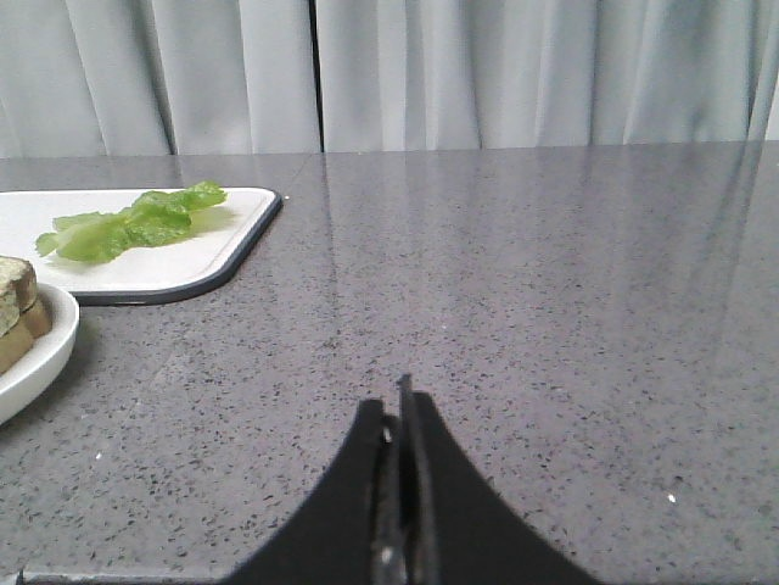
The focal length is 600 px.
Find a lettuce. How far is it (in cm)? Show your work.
Position in the image: (158, 219)
Edges: (37, 252), (226, 198)
Size in pixels = √((226 − 37)² + (252 − 198)²) = 197 px
Physical size ≈ 14.4 cm
Depth = focal length × physical size ÷ size in pixels = 600 × 14.4 ÷ 197 = 43.9 cm
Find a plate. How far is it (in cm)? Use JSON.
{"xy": [41, 365], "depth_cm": 27.5}
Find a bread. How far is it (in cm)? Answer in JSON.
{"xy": [26, 319], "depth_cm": 32.3}
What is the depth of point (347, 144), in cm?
76.4
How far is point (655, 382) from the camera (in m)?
0.287
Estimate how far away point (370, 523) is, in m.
0.072
